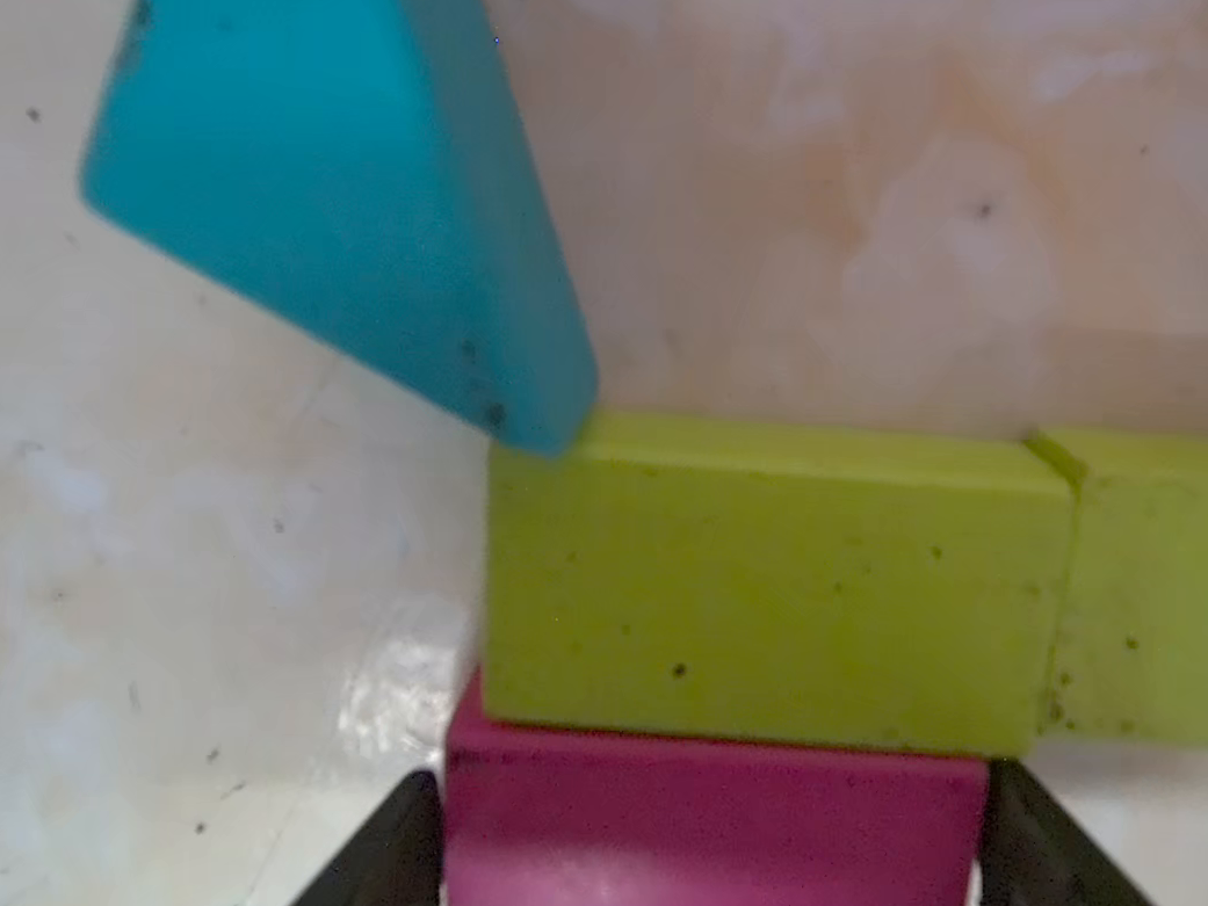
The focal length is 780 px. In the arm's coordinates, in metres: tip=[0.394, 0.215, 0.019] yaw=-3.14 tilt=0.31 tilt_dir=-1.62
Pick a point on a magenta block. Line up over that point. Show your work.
Magenta block: pixel (628, 849)
Spot straight below the gripper: (703, 827)
Offset right in the picture: about -0.009 m
Offset up in the picture: about 0.003 m
Picture right, in the arm's axes = (cos(yaw), sin(yaw)) = (cos(-3.14), sin(-3.14)) = (-1.000, -0.002)
Picture up, in the arm's axes = (-sin(yaw), cos(yaw)) = (0.002, -1.000)
Move = offset right * picture right + offset up * picture up = -0.009 * (-1.000, -0.002) + 0.003 * (0.002, -1.000) = (0.009, -0.003) m
New position = tip + move = (0.394, 0.215) + (0.009, -0.003) = (0.403, 0.212) m
Length of the move = sqrt(0.009^2 + (-0.003)^2) = 0.009 m
Lined up already (within 0.02 m)? 0.009 < 0.02, so yes
